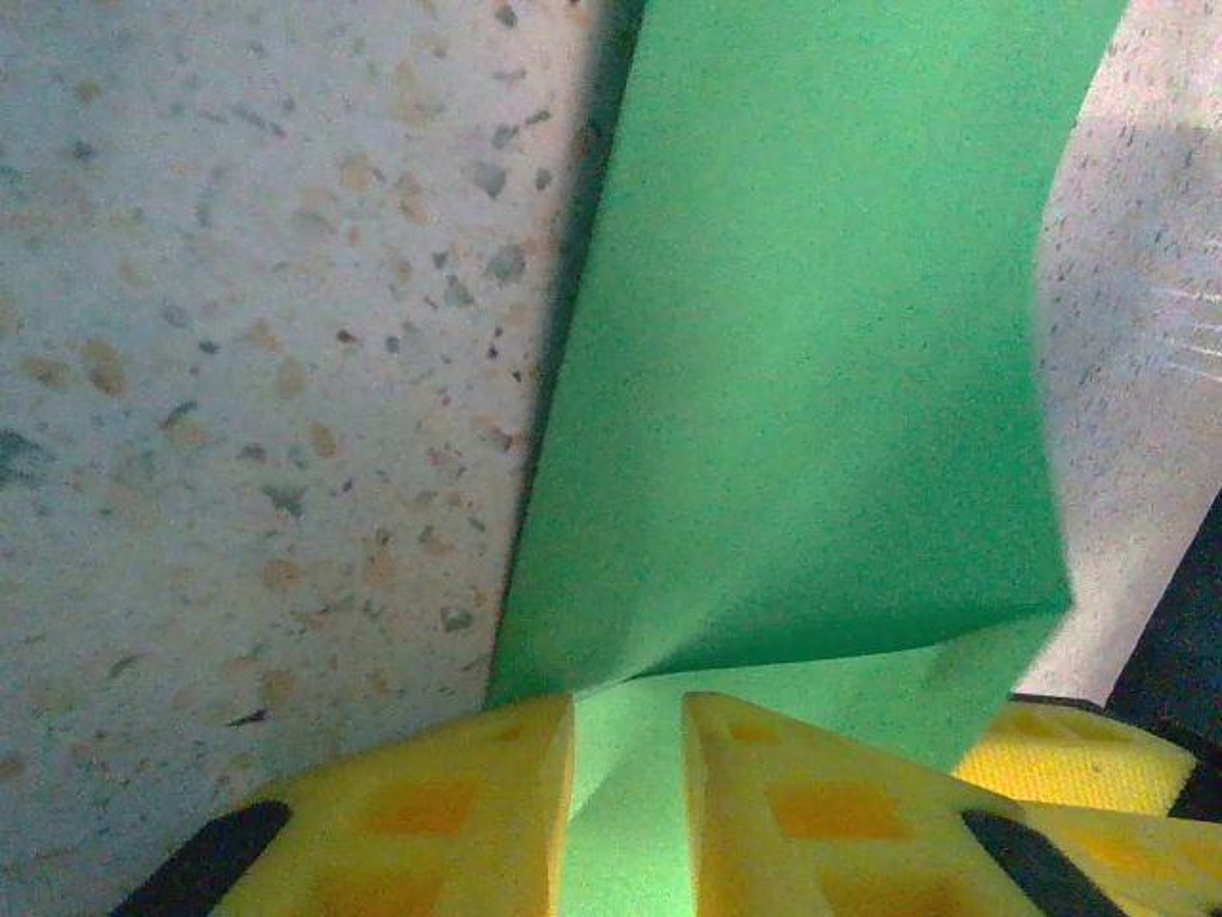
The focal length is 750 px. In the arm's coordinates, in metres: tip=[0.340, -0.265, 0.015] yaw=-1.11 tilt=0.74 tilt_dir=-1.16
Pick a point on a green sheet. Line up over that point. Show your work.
Green sheet: pixel (791, 469)
Going straight down, the gripper lands at: (597, 709)
Error right in the picture: about 0.036 m
Error up in the picture: about 0.022 m
Picture right, in the arm's axes = (cos(yaw), sin(yaw)) = (cos(-1.11), sin(-1.11)) = (0.445, -0.896)
Picture up, in the arm's axes = (-sin(yaw), cos(yaw)) = (0.896, 0.445)
Move = error right * picture right + error up * picture up = 0.036 * (0.445, -0.896) + 0.022 * (0.896, 0.445) = (0.036, -0.022) m
New position = tip + move = (0.340, -0.265) + (0.036, -0.022) = (0.376, -0.287) m
Distance to move = sqrt(0.036^2 + (-0.022)^2) = 0.042 m
Lined up to begin with (within 0.02 m)? 0.042 >= 0.02, so no
